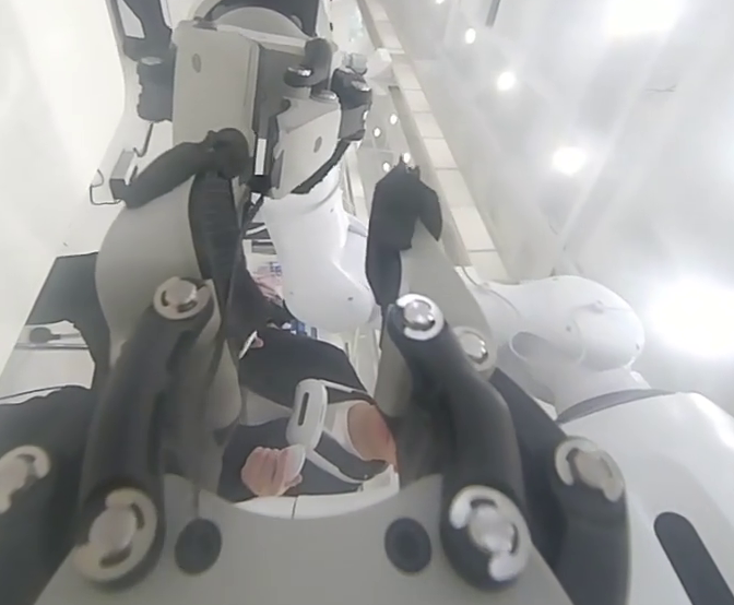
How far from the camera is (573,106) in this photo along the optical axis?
4.95m

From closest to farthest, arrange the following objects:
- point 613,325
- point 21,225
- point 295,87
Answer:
1. point 295,87
2. point 21,225
3. point 613,325

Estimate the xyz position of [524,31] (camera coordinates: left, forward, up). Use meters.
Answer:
(-1.824, 5.330, 3.174)

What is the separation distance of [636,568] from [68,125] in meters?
0.58

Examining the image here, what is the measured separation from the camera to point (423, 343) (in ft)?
0.30

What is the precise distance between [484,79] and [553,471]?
670.9 cm

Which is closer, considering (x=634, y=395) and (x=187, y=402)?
(x=187, y=402)

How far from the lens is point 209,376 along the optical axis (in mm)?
91

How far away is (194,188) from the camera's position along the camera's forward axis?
104mm

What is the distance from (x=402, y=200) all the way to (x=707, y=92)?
4.92 m

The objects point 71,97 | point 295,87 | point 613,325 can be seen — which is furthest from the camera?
point 613,325

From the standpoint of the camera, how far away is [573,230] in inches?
209.82

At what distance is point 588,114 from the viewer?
4.83 meters

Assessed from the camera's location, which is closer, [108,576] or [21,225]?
[108,576]

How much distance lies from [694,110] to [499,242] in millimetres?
2204

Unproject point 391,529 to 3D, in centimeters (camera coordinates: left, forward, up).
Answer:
(-0.2, 6.8, -2.7)

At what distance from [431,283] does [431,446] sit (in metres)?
0.03

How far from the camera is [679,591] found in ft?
1.23

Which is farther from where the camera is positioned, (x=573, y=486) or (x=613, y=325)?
(x=613, y=325)

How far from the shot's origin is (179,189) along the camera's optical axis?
0.10 metres

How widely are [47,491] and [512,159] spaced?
6.25 metres

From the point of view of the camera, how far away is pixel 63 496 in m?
0.07

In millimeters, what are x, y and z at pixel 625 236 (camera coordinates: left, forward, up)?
(-2390, 4832, 691)
